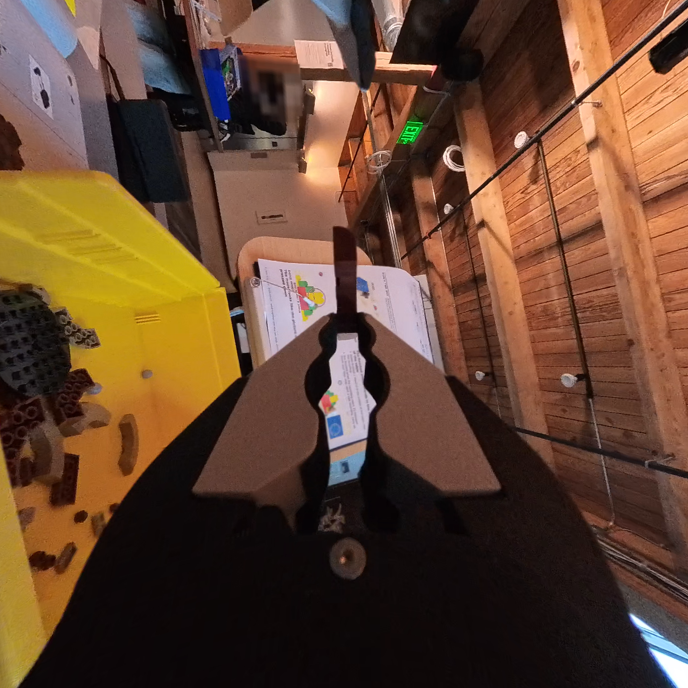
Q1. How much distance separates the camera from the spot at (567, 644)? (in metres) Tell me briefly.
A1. Its depth is about 0.04 m.

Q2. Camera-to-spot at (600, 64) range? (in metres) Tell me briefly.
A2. Close to 2.08 m.

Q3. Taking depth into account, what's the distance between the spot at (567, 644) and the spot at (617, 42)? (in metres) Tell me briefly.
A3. Straight line: 3.47 m.

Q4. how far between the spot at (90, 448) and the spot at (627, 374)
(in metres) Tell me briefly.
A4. ~3.25 m

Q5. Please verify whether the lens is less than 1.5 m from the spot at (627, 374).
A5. no

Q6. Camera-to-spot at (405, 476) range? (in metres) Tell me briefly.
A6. Approximately 0.07 m.

